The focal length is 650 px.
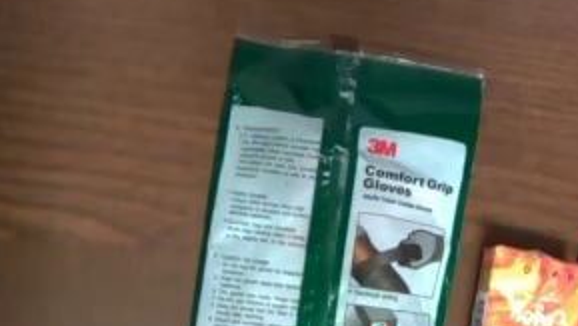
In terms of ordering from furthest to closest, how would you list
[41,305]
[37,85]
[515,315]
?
[37,85] → [41,305] → [515,315]

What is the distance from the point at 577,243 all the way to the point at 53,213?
0.936 feet

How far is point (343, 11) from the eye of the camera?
0.379m

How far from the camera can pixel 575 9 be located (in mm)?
385

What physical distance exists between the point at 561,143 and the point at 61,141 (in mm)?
276

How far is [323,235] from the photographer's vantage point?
335mm

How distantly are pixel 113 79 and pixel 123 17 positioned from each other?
3.5cm

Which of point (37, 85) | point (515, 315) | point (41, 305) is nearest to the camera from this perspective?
point (515, 315)

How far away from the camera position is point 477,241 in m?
0.352

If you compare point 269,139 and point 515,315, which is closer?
point 515,315

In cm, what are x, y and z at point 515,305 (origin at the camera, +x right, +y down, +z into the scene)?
(11.7, 7.3, 31.9)

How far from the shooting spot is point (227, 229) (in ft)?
1.116

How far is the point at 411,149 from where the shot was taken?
1.139ft

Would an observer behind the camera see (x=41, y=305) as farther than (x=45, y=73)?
No

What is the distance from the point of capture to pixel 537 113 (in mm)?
370

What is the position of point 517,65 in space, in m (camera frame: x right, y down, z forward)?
(0.134, -0.058, 0.376)

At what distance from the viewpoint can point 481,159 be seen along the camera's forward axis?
362mm

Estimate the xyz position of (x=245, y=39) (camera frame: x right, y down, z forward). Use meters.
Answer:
(-0.022, -0.067, 0.373)

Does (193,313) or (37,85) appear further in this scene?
(37,85)

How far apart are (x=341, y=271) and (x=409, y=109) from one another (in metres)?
0.096

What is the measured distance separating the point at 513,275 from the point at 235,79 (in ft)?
0.595

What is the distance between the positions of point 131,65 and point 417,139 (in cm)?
15.8

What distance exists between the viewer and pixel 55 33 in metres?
0.370
